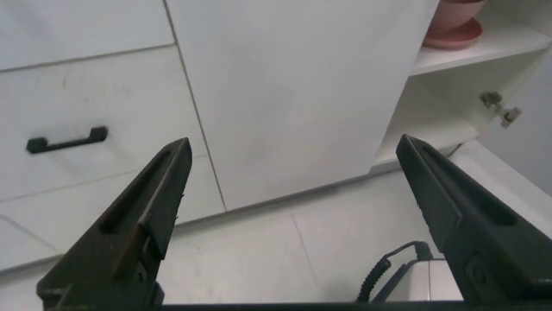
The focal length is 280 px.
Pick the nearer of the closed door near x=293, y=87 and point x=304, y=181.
the closed door near x=293, y=87
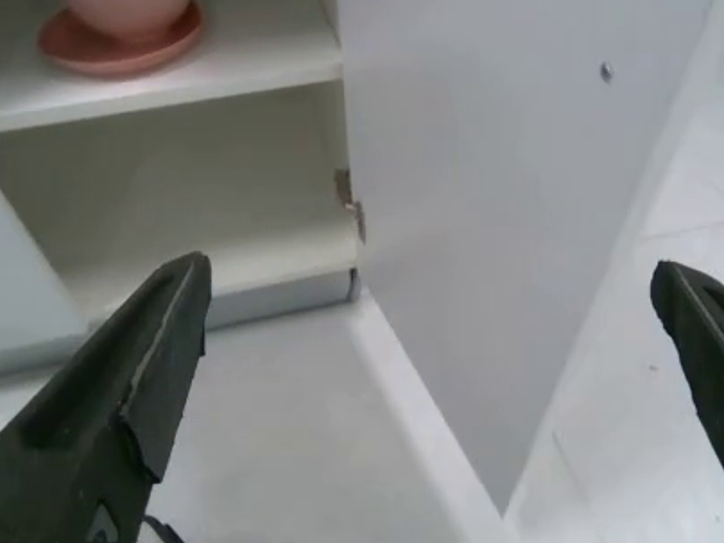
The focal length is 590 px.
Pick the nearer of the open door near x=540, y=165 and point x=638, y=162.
point x=638, y=162
